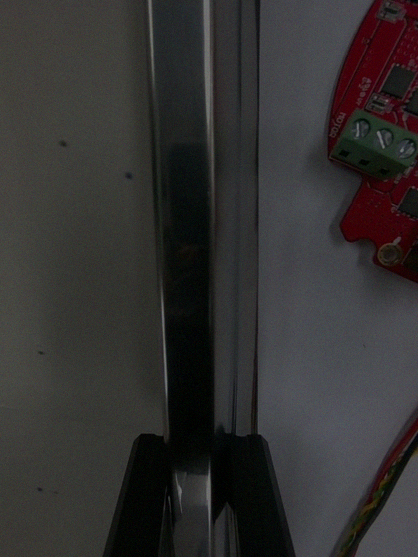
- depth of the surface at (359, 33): 79mm.
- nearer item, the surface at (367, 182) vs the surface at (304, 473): The surface at (367, 182).
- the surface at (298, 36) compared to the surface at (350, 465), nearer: The surface at (298, 36).
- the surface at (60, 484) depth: 127mm.
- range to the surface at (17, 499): 130mm.
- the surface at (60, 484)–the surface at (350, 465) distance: 105mm.
